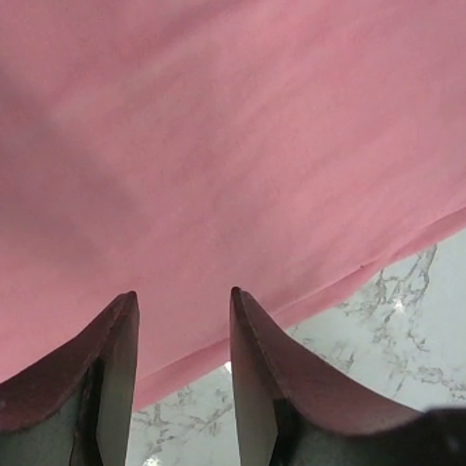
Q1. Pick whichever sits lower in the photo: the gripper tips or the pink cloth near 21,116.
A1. The gripper tips are lower in the photo.

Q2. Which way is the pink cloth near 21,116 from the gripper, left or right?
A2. Left!

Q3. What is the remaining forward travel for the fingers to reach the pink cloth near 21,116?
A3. 4.2 cm from the fingertips.

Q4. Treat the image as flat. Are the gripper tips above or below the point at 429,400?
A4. The gripper tips appear above the point at 429,400 in the image.

